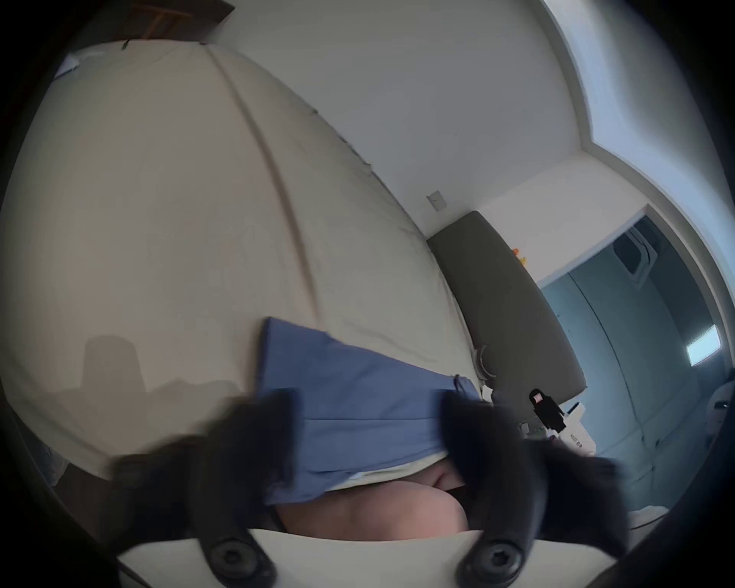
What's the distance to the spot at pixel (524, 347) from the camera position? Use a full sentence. The spot at pixel (524, 347) has a depth from the camera of 92.6 cm.
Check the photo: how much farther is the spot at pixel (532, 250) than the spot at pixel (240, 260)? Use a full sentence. The distance from the camera to the spot at pixel (532, 250) minus the distance to the spot at pixel (240, 260) comes out to 97.1 cm.
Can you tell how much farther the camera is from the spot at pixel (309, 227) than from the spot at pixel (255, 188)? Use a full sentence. How much farther the spot at pixel (309, 227) is than the spot at pixel (255, 188) from the camera: 6.8 cm.
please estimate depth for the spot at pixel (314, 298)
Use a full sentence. The spot at pixel (314, 298) appears at a camera distance of 25.3 cm.
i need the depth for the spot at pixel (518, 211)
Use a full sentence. The spot at pixel (518, 211) appears at a camera distance of 133.5 cm.
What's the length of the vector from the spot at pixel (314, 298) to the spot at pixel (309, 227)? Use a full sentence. A string stretched from the spot at pixel (314, 298) to the spot at pixel (309, 227) would measure 12.8 cm.
